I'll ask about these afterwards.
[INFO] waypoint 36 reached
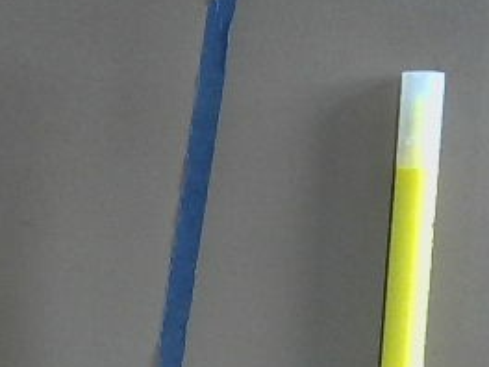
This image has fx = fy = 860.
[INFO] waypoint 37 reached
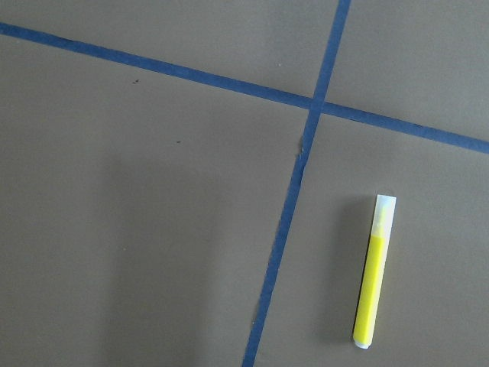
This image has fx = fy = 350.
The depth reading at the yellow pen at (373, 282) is 30.5 centimeters.
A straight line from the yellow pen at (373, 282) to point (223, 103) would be 20.2 centimeters long.
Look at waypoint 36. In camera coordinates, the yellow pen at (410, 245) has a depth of 32.6 centimeters.
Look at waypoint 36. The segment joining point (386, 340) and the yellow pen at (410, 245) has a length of 3.8 centimeters.
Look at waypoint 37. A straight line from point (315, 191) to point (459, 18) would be 19.5 centimeters long.
